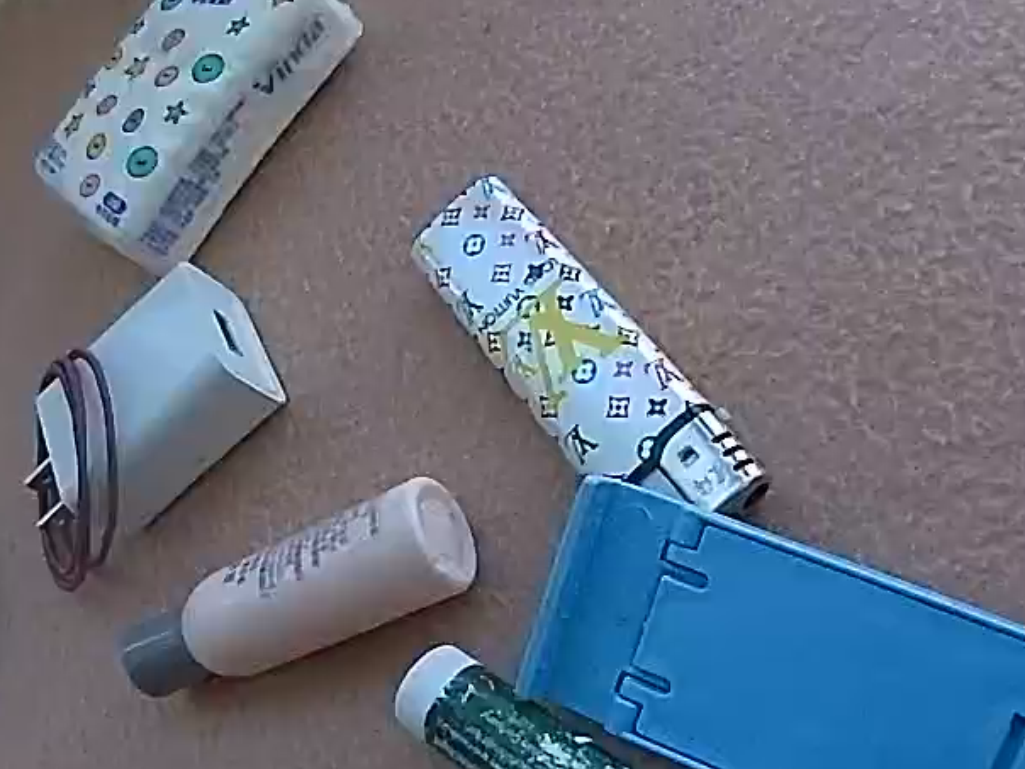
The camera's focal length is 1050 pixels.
Input: Where is the peach bottle relative to the patterned tube in the image, left or right?
A) left B) right
Output: A)
Input: Is the peach bottle less than 30 mm in width?
A) No B) Yes
Output: B)
Input: Is the patterned tube narrower than a width of 53 mm?
A) Yes B) No
Output: A)
Input: The patterned tube is the destination. Which way should the blue phone stand at x=795, y=676 be pushed: left or right?
A) right B) left
Output: B)
